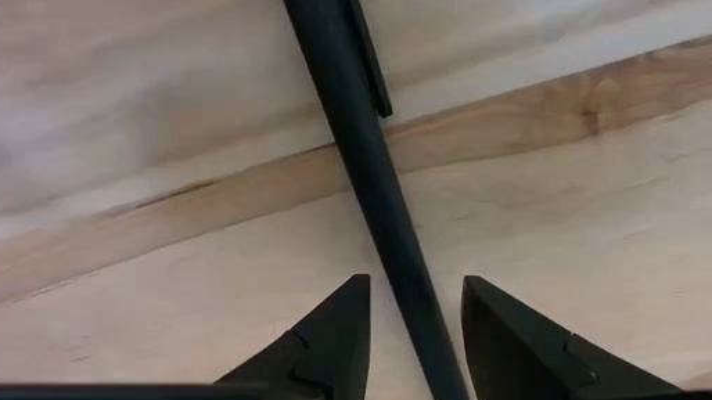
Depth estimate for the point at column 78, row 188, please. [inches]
4.2 inches

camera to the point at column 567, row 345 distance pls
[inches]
2.7 inches

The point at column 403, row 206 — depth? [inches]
4.1 inches

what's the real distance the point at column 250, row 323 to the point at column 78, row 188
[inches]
2.1 inches

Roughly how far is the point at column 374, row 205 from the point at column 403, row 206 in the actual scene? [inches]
0.3 inches

